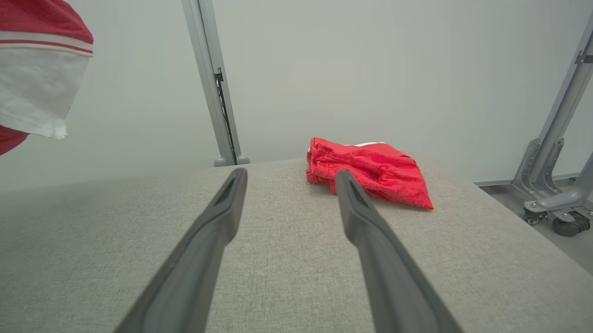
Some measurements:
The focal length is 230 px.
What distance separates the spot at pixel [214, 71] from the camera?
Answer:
About 57.4cm
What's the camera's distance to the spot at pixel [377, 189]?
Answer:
About 27.1cm
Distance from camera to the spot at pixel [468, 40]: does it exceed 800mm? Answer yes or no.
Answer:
No
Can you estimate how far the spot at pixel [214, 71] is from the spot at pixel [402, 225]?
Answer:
About 55.0cm
